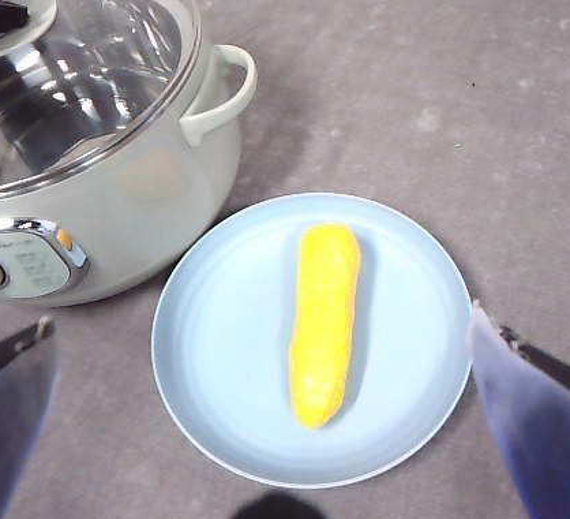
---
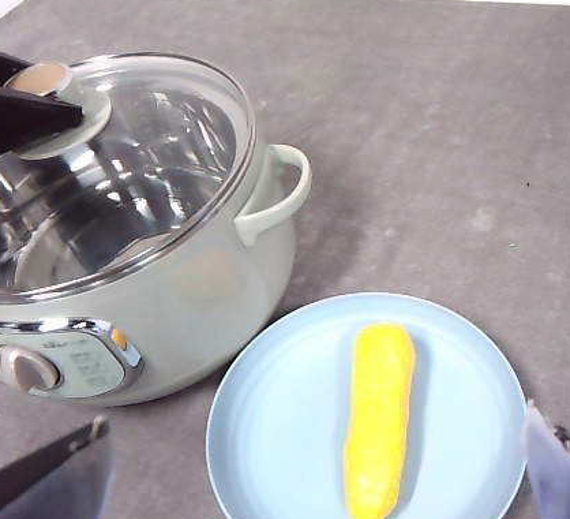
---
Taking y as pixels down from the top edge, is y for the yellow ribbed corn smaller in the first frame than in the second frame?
yes

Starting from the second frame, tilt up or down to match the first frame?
down

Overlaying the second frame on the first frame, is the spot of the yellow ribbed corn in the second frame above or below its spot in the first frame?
below

